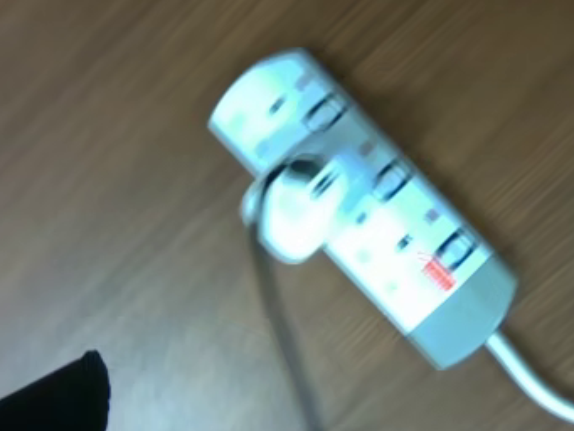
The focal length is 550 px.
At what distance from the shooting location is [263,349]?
36.5 centimetres

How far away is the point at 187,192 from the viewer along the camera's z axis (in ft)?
1.228

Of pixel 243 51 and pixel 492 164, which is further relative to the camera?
pixel 243 51

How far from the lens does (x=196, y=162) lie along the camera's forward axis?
1.218 feet

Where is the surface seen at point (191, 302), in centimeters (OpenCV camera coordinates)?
(-6.1, 5.7, 37.8)

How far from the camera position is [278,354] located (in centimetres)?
36.2

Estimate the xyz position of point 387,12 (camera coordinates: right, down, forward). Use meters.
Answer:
(0.063, -0.126, 0.329)

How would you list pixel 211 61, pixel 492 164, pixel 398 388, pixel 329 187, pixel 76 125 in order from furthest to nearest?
pixel 76 125, pixel 211 61, pixel 398 388, pixel 492 164, pixel 329 187

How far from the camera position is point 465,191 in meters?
0.321

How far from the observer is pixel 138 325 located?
39.0 cm

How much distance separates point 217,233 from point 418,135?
0.145m

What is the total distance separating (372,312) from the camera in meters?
0.343

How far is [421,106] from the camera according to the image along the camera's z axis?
1.071ft

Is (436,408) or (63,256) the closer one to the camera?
(436,408)

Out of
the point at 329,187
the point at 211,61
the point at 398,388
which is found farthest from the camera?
the point at 211,61

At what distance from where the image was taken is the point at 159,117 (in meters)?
0.377

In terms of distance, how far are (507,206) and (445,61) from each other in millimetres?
96

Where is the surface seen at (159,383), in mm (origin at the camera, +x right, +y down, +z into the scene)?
(-83, 111, 388)

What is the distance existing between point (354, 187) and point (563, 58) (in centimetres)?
14.9

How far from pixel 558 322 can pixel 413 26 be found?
0.201 m

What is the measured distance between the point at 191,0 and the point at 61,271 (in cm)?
20.4

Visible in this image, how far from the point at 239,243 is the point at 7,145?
0.182m

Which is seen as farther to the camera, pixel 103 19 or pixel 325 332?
pixel 103 19
